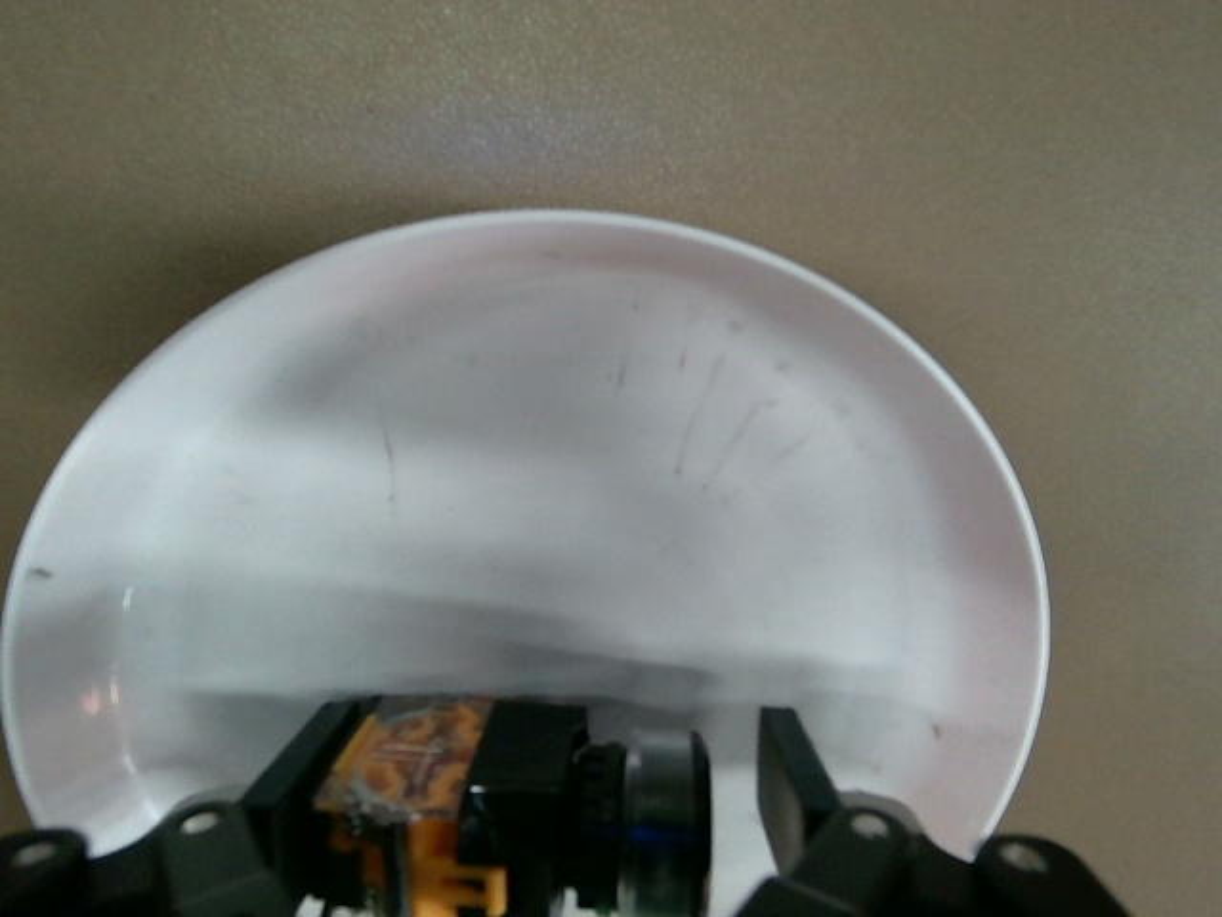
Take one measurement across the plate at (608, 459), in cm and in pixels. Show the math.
True span ≈ 17.2 cm
Edge pixels: (41, 501), (1044, 601)
Span in pixels = √((1044 - 41)² + (601 - 501)²) = 1008 px
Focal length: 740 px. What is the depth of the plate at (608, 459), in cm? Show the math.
Depth = focal length · true span / span in pixels = 740 · 17.2 / 1008 = 12.6 cm
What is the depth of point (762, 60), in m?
0.122
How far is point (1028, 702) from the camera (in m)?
0.147
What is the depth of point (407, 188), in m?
0.124
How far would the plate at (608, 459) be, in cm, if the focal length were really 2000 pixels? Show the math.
Depth = focal length · true span / span in pixels = 2000 · 17.2 / 1008 = 34.1 cm
